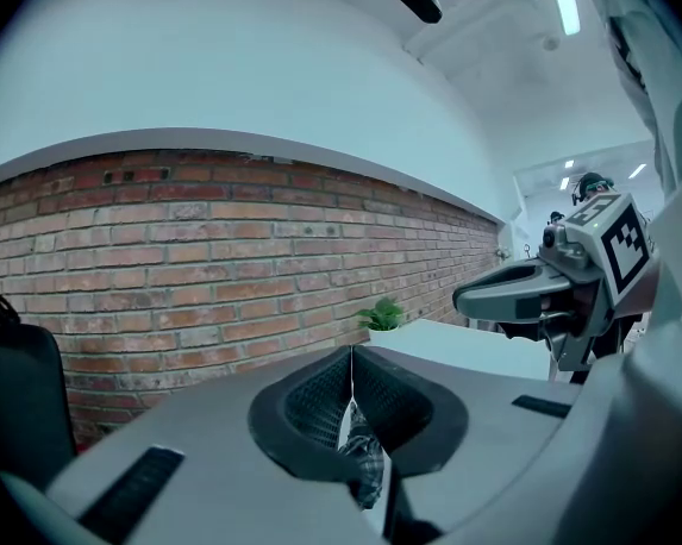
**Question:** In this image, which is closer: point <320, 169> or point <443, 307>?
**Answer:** point <320, 169>

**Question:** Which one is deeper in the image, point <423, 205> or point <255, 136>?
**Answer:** point <423, 205>

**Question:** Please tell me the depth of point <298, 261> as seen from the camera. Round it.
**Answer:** 59 cm

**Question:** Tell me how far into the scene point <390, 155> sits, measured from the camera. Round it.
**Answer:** 63 cm

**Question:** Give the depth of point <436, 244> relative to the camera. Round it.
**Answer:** 103 cm

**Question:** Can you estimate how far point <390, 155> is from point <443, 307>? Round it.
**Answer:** 96 cm

